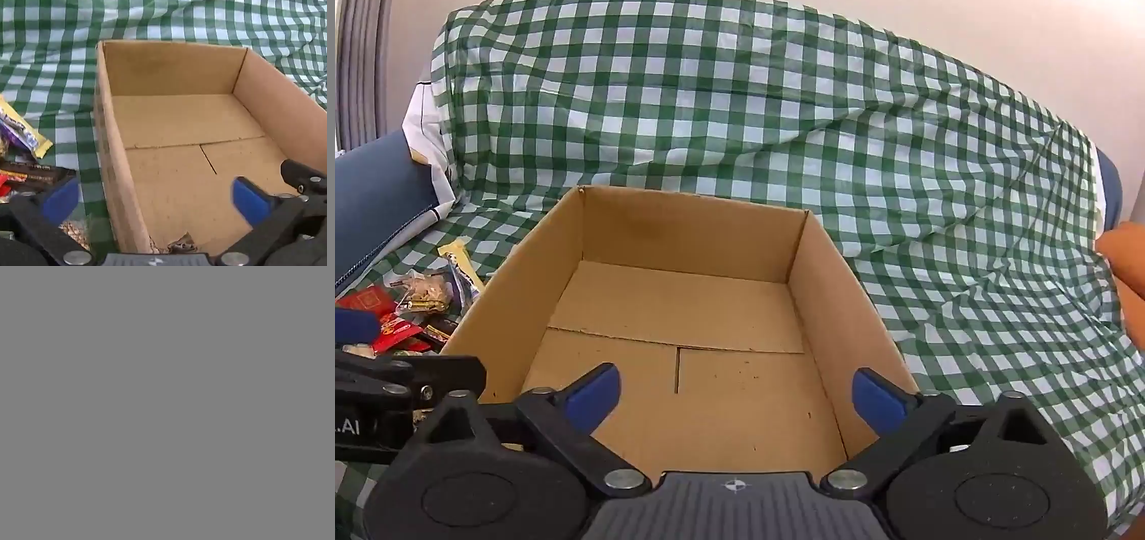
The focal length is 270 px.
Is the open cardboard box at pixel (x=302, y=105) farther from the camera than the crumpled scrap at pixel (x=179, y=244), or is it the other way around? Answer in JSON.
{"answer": "open cardboard box"}
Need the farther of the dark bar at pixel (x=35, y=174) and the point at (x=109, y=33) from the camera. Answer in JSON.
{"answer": "point at (x=109, y=33)"}
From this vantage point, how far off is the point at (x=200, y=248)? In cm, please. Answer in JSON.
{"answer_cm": 27.8}
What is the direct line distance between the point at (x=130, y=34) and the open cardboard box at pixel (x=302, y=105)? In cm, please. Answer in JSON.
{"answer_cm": 43.2}
